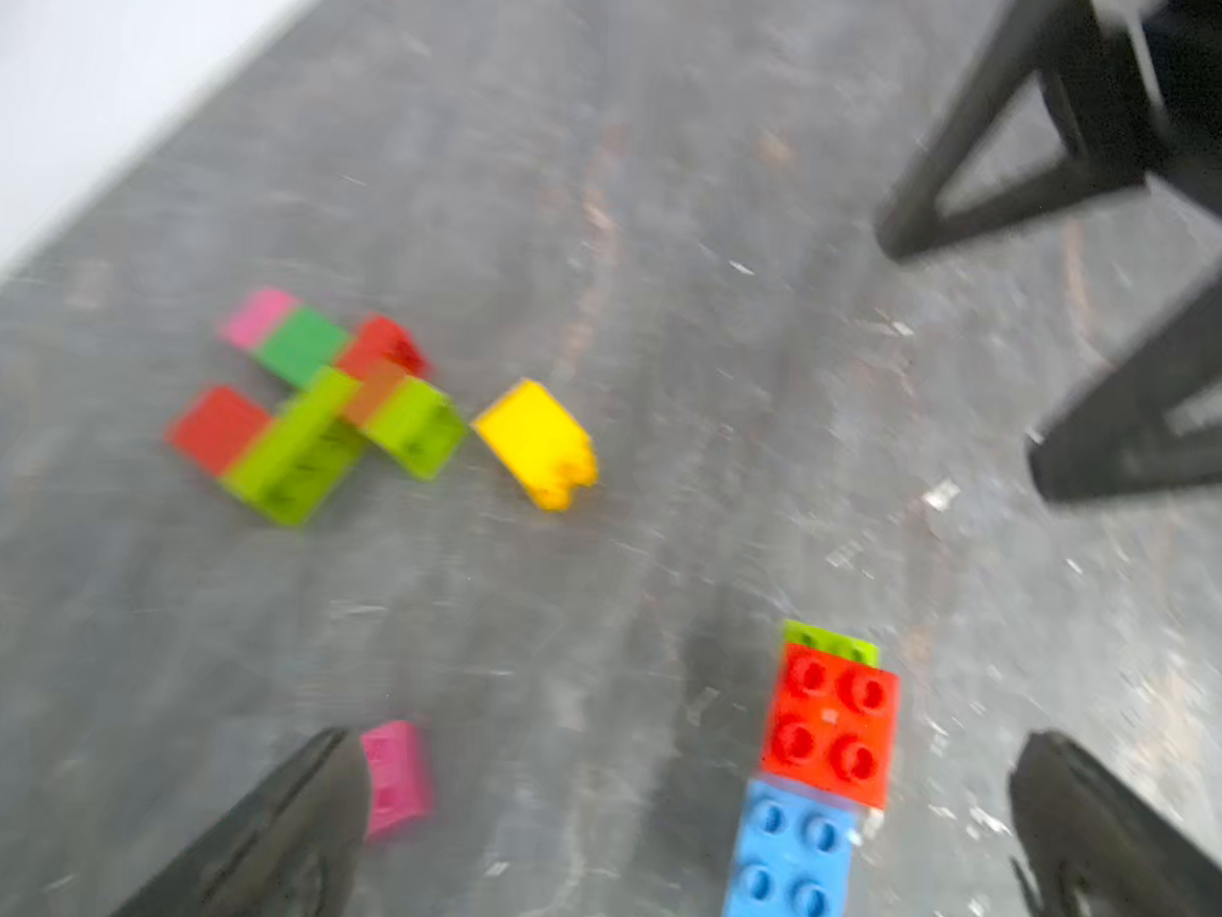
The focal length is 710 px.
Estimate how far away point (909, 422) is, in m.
0.334
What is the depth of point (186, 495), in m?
0.337
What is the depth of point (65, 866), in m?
0.268
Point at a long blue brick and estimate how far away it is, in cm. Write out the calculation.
Pixel: (785, 896)
Endpoints: (728, 886), (844, 904)
Size in the image = √((844 − 728)² + (904 − 886)²) = 117 px
Actual size ≈ 3.3 cm
Depth = focal length × actual size ÷ size in the image = 710 × 3.3 ÷ 117 = 20.0 cm
